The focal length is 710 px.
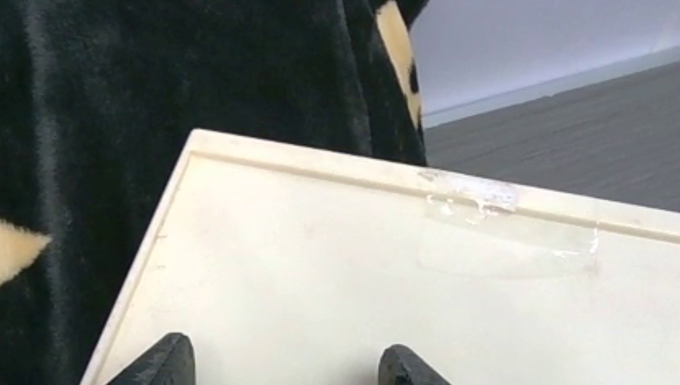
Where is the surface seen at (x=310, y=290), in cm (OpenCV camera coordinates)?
(-0.7, 2.3, 16.2)

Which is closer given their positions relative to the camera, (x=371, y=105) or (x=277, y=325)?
(x=277, y=325)

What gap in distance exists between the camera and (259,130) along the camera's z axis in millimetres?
246

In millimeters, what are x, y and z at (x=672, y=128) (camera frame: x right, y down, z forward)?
(280, -52, 626)

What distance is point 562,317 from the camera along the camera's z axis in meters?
0.16

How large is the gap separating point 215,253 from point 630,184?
478mm

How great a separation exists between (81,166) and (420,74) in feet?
1.31

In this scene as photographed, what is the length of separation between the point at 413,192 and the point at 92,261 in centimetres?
10.4

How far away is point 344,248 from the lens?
0.560ft

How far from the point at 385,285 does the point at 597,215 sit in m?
0.06

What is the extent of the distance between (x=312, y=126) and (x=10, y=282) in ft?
0.38

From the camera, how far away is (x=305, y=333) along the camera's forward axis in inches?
6.09

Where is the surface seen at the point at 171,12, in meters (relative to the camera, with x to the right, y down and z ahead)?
(-0.057, -0.060, 0.242)

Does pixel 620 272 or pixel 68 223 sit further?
pixel 68 223

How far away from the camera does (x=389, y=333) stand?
0.512ft

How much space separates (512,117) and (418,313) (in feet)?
1.60

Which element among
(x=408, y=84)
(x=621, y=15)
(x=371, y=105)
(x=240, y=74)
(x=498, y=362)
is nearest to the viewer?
(x=498, y=362)

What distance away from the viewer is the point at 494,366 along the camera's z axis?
0.15 metres

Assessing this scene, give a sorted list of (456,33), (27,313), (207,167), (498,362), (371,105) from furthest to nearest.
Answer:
(456,33)
(371,105)
(27,313)
(207,167)
(498,362)

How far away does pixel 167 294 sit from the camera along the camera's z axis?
0.521ft

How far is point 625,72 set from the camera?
2.221 ft

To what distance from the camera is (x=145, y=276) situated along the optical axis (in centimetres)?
16.2

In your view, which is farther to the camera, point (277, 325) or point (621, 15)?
point (621, 15)
